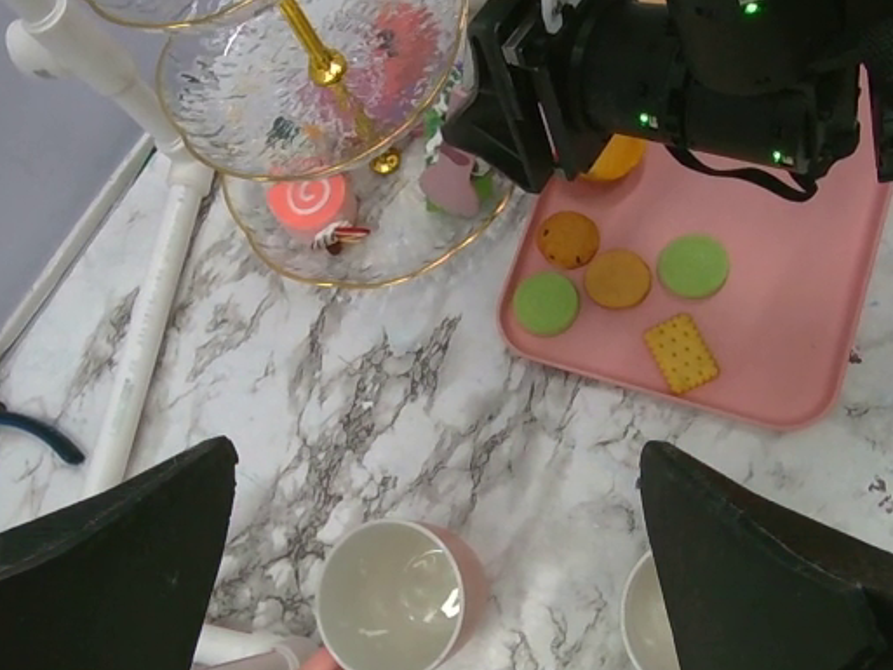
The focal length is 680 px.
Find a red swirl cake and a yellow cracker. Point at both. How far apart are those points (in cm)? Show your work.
Red swirl cake: at (308, 201), depth ~ 50.5 cm
Yellow cracker: at (681, 352), depth ~ 43.7 cm
Difference in the image plane ~ 27.9 cm
Depth difference = 50.5 - 43.7 = 6.8 cm
Distance = sqrt(difference in the image plane**2 + depth difference**2) = sqrt(27.9**2 + 6.8**2) = 28.7 cm
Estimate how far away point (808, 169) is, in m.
0.278
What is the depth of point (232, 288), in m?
0.543
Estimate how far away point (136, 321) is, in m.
0.524
